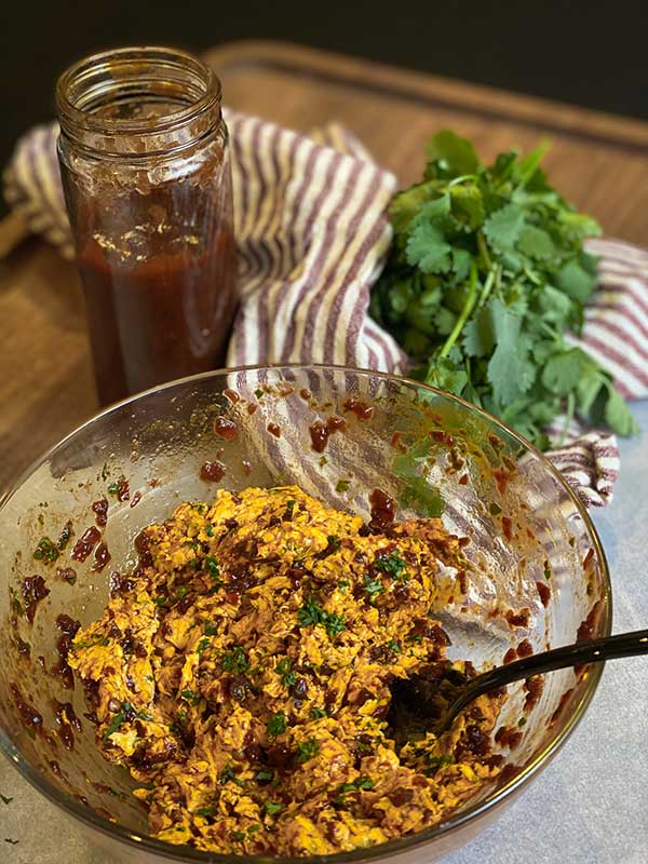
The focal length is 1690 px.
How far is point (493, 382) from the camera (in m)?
0.734
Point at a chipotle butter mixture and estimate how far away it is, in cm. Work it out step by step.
Pixel: (280, 677)
Edge pixels: (108, 606), (497, 771)
Apparent size = √((497 - 108)² + (771 - 606)²) = 423 px
Actual size ≈ 15.7 cm
Depth = focal length · actual size / apparent size = 1690 · 15.7 / 423 = 62.7 cm
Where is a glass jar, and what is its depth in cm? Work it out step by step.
Pixel: (150, 213)
Edge pixels: (137, 48), (160, 381)
Apparent size = √((160 - 137)² + (381 - 48)²) = 334 px
Actual size ≈ 14.0 cm
Depth = focal length · actual size / apparent size = 1690 · 14.0 / 334 = 70.8 cm
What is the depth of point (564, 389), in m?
0.753
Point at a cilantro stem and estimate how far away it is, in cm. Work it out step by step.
Pixel: (462, 313)
Edge pixels: (444, 356), (476, 268)
Apparent size = √((476 - 444)² + (356 - 268)²) = 94 px
Actual size ≈ 4.1 cm
Depth = focal length · actual size / apparent size = 1690 · 4.1 / 94 = 73.7 cm
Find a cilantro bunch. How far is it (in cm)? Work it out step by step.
Pixel: (496, 289)
Edge pixels: (429, 145), (565, 428)
Apparent size = √((565 - 429)² + (428 - 145)²) = 314 px
Actual size ≈ 14.1 cm
Depth = focal length · actual size / apparent size = 1690 · 14.1 / 314 = 75.9 cm
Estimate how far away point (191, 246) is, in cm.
71.5
